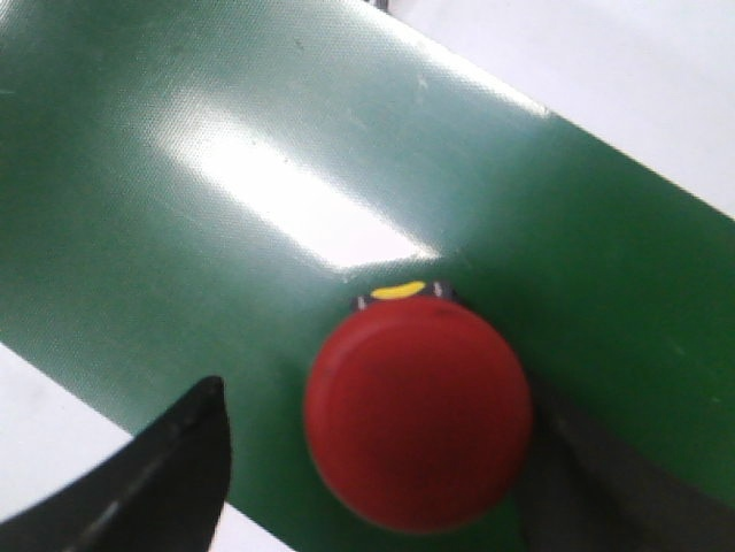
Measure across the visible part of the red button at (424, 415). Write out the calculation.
Physical size ~ 4.0 cm
Opposite edges: (306, 415), (531, 415)
Apparent size = 531 - 306 = 225 px
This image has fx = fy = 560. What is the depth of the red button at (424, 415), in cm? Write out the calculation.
Depth = focal length * physical size / apparent size = 560 * 4.0 / 225 = 10.0 cm
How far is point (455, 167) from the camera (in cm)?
16.9
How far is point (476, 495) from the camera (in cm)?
9.5
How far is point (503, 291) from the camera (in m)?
0.17
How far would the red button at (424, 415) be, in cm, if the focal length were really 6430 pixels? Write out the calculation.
Depth = focal length * physical size / apparent size = 6430 * 4.0 / 225 = 114.3 cm
